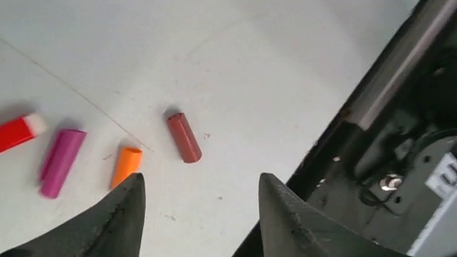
What is the remaining forward travel for the fingers to reach the orange cap @ (130, 154) (centimeters)?
5.5 cm.

how much to nudge the hand left or right for the orange cap @ (130, 154)
Give it in centimeters.
Left: 4.3 cm.

